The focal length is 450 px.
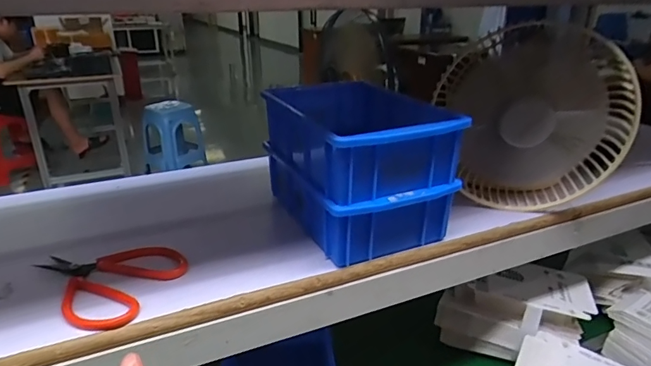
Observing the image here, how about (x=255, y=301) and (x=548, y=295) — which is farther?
(x=548, y=295)

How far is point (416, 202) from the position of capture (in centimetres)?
38.5

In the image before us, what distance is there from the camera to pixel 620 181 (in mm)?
823

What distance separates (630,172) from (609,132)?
36.5 cm

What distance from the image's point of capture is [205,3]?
28.0 centimetres

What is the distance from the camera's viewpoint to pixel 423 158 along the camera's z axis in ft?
1.267

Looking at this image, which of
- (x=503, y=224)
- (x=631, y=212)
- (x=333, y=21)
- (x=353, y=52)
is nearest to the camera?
(x=503, y=224)

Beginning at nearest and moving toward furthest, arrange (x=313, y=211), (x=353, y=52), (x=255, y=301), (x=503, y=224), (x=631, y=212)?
(x=255, y=301)
(x=313, y=211)
(x=503, y=224)
(x=631, y=212)
(x=353, y=52)

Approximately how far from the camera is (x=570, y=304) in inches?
22.41

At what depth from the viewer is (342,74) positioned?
1.191m

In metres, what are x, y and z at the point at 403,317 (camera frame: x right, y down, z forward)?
(0.109, 0.188, 0.629)

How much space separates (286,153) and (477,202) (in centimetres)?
22.1

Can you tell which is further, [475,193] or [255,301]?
[475,193]

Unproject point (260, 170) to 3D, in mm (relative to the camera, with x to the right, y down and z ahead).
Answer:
(-76, -14, 531)

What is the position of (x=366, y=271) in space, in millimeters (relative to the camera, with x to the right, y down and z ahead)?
(37, 80, 408)

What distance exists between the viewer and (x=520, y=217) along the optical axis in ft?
1.587

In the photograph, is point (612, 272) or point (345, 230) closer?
point (345, 230)

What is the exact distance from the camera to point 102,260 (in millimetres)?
395

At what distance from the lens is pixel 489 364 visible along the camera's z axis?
23.25 inches

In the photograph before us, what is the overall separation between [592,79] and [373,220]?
0.267m

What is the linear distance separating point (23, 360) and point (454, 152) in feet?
1.186

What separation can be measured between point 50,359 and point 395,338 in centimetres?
43.7

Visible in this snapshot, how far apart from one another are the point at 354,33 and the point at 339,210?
0.857m
